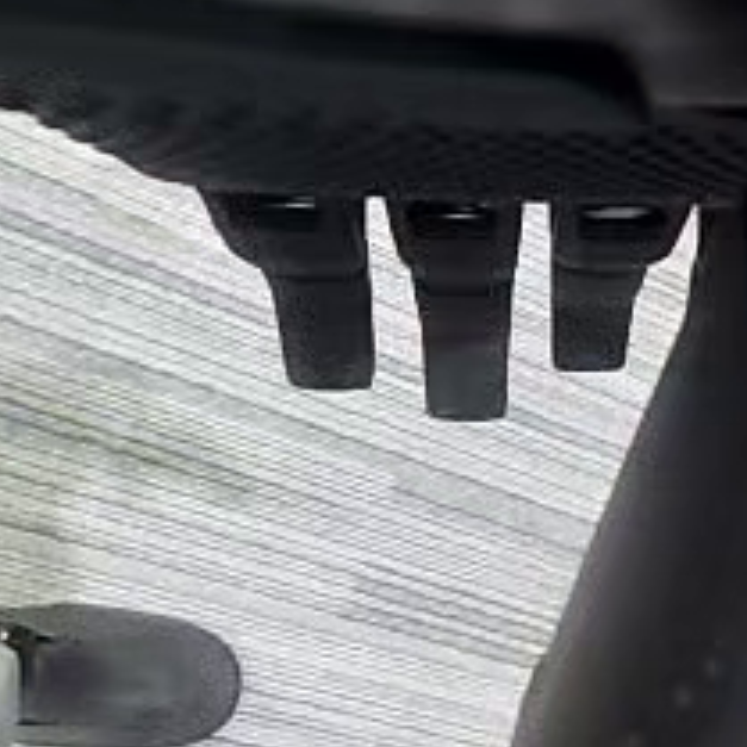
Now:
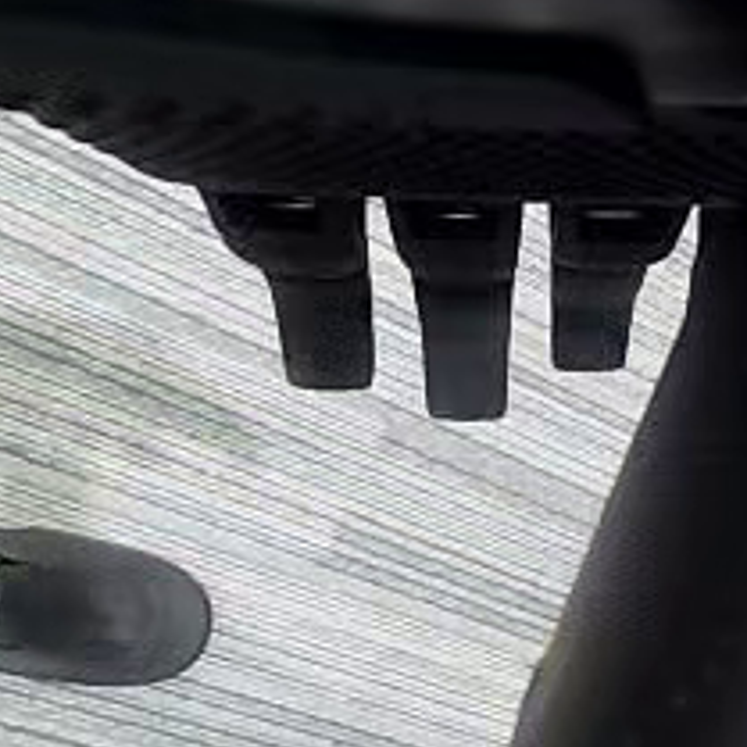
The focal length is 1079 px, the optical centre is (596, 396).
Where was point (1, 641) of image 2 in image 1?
[43, 717]
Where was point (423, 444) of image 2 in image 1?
[434, 493]
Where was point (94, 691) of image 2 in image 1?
out of view
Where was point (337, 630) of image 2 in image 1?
[362, 680]
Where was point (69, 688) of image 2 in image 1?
out of view
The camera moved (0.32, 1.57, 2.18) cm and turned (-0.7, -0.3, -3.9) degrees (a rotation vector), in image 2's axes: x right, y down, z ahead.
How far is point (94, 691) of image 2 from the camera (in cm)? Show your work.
In image 1: out of view, so can't triangulate
Depth by eye ≈ 57.1 cm
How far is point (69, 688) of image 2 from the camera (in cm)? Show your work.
In image 1: out of view, so can't triangulate
Depth by eye ≈ 56.5 cm
